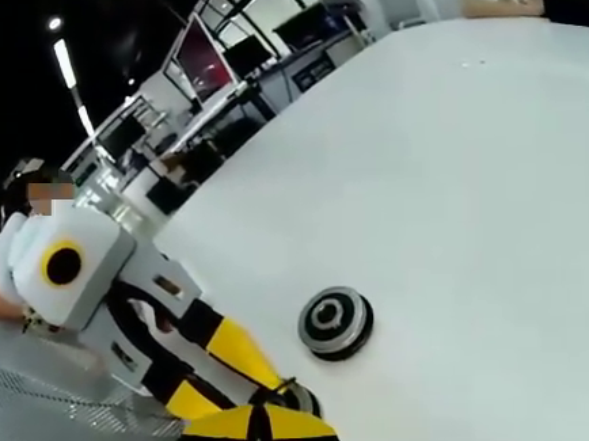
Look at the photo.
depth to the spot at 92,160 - 432 centimetres
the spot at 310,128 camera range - 48 centimetres
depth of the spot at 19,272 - 10 centimetres
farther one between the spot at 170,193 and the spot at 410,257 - the spot at 170,193
